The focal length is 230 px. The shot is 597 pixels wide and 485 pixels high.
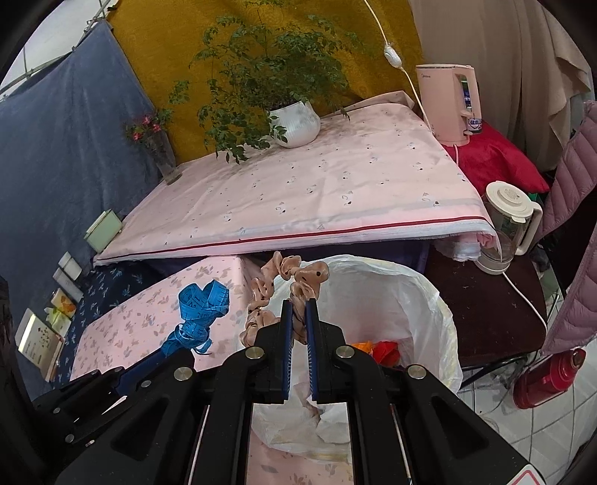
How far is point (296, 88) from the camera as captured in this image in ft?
1.514

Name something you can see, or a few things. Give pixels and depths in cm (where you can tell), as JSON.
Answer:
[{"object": "pink kettle", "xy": [448, 105], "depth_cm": 43.3}, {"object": "peach spotted scrunchie", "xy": [284, 284]}]

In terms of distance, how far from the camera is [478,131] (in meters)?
0.501

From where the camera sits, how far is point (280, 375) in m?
0.072

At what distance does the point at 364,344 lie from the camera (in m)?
0.390

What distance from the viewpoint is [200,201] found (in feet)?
2.043

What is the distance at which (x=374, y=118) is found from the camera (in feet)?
2.119

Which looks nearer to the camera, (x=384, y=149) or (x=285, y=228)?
(x=285, y=228)

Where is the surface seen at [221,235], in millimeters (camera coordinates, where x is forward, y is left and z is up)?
(430, 151, 30)

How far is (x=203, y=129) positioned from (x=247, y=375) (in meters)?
1.202

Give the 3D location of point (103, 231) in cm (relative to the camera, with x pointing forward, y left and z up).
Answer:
(74.2, 86.5, 8.8)

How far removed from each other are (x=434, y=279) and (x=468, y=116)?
18.10 inches

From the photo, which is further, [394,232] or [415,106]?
[415,106]

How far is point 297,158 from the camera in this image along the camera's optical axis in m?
0.593

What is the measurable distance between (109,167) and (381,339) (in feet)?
4.428

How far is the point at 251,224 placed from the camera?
41.5 cm

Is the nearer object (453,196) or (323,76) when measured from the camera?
(453,196)

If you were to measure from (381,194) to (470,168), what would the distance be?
14.79 inches
